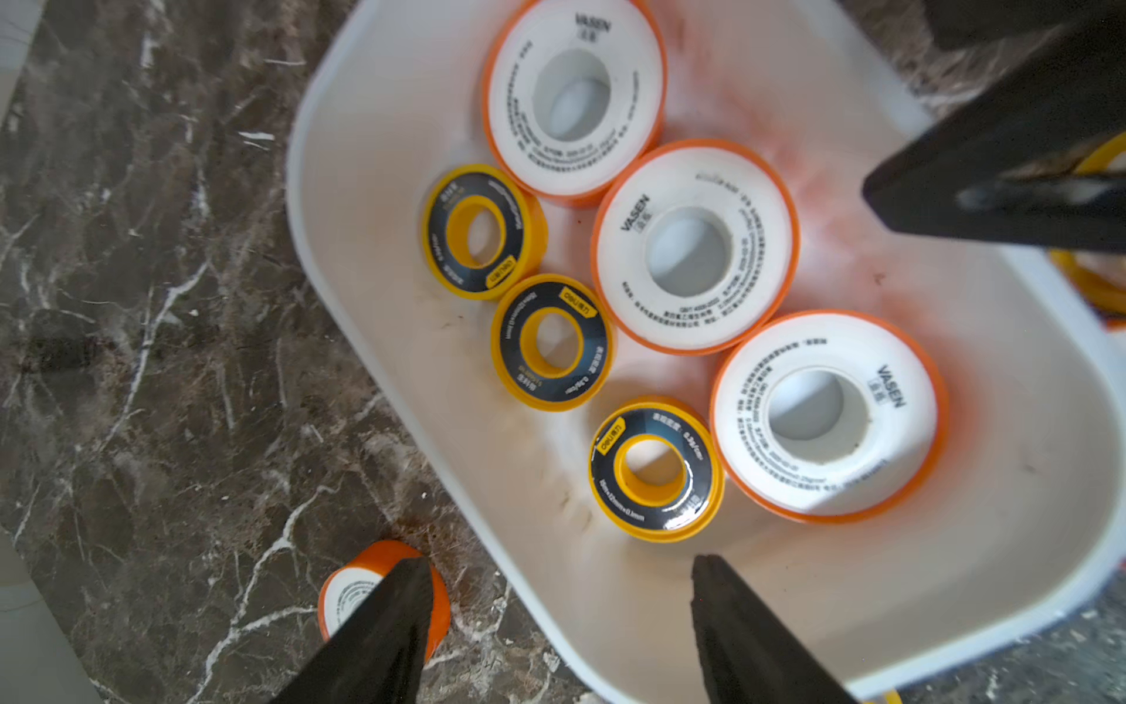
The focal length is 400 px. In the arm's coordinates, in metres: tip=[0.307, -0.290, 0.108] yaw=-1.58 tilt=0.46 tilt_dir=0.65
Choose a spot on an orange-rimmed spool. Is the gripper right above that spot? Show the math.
Orange-rimmed spool: at (358, 578)
Where the gripper would land: (611, 457)
Gap right in the image ≈ -0.139 m
Gap up in the image ≈ -0.079 m
Image right, in the arm's axes = (cos(yaw), sin(yaw)) = (cos(-1.58), sin(-1.58)) = (-0.009, -1.000)
Image up, in the arm's axes = (-sin(yaw), cos(yaw)) = (1.000, -0.009)
Move = gap right × image right + gap up × image up = -0.139 × (-0.009, -1.000) + (-0.079) × (1.000, -0.009) = (-0.078, 0.140) m
New position = tip + move = (0.307, -0.290) + (-0.078, 0.140) = (0.229, -0.150) m
Distance to move = √((-0.078)² + 0.140²) = 0.160 m
Lined up (within 0.02 m)? 0.160 ≥ 0.02, so no
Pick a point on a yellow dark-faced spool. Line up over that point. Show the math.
Yellow dark-faced spool: at (475, 192)
Where the gripper would land: (611, 457)
Gap right in the image ≈ -0.060 m
Gap up in the image ≈ 0.105 m
Image right, in the arm's axes = (cos(yaw), sin(yaw)) = (cos(-1.58), sin(-1.58)) = (-0.009, -1.000)
Image up, in the arm's axes = (-sin(yaw), cos(yaw)) = (1.000, -0.009)
Move = gap right × image right + gap up × image up = -0.060 × (-0.009, -1.000) + 0.105 × (1.000, -0.009) = (0.106, 0.059) m
New position = tip + move = (0.307, -0.290) + (0.106, 0.059) = (0.413, -0.231) m
Distance to move = √(0.106² + 0.059²) = 0.121 m
Already lined up (within 0.02 m)? 0.121 ≥ 0.02, so no
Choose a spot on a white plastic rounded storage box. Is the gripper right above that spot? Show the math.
White plastic rounded storage box: at (901, 592)
Where the gripper would land: (611, 457)
Gap right in the image ≈ 0.090 m
Gap up in the image ≈ -0.018 m
Image right, in the arm's axes = (cos(yaw), sin(yaw)) = (cos(-1.58), sin(-1.58)) = (-0.009, -1.000)
Image up, in the arm's axes = (-sin(yaw), cos(yaw)) = (1.000, -0.009)
Move = gap right × image right + gap up × image up = 0.090 × (-0.009, -1.000) + (-0.018) × (1.000, -0.009) = (-0.019, -0.090) m
New position = tip + move = (0.307, -0.290) + (-0.019, -0.090) = (0.288, -0.380) m
Distance to move = √((-0.019)² + (-0.090)²) = 0.092 m
Lined up (within 0.02 m)? 0.092 ≥ 0.02, so no
